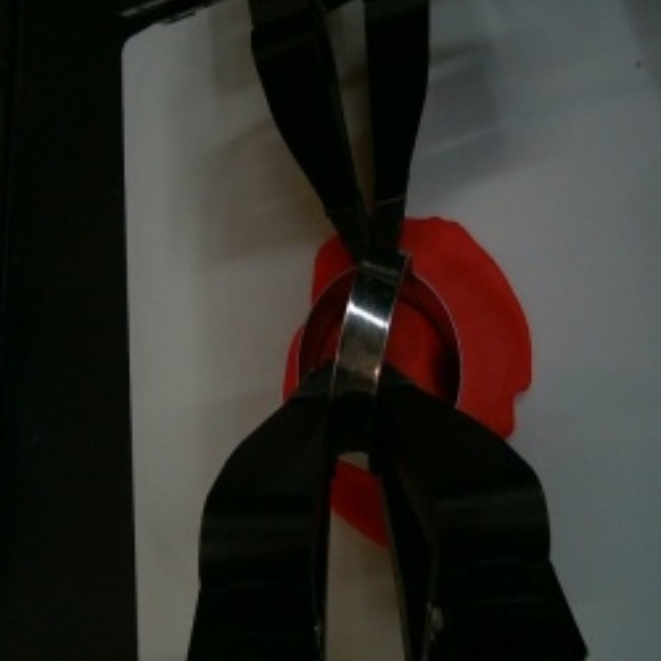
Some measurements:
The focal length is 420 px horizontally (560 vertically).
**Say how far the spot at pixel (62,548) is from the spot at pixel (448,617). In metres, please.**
0.221

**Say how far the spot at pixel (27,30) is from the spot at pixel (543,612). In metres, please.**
0.407

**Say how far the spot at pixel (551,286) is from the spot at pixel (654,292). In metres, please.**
0.035

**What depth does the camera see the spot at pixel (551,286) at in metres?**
0.166

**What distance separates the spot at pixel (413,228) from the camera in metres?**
0.180

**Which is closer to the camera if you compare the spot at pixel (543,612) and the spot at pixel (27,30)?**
spot at pixel (543,612)

